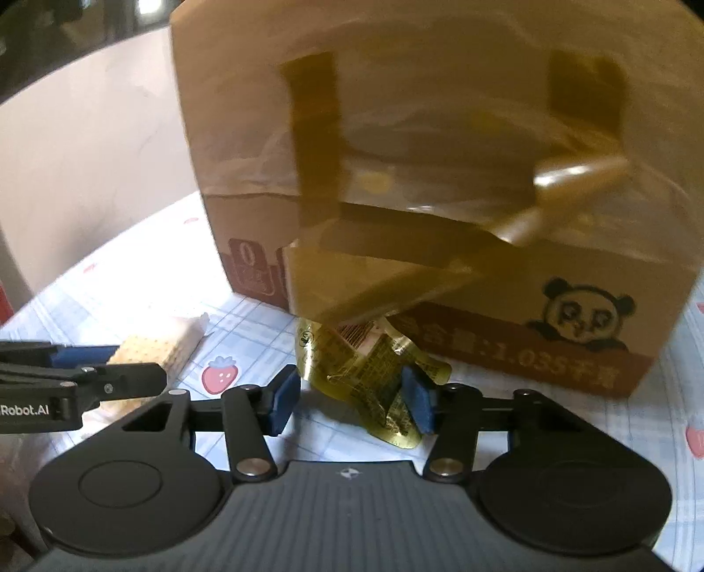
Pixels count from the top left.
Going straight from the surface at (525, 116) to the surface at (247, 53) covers 13.0 cm.
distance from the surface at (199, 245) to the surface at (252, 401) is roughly 28.9 cm
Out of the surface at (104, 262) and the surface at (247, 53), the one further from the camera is the surface at (104, 262).
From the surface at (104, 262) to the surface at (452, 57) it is 44.1 cm.
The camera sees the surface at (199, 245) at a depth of 33.4 cm.
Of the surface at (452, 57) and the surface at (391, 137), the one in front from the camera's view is the surface at (452, 57).
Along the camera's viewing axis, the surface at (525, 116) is 9.1 cm out.
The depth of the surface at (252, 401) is 9.4 cm.
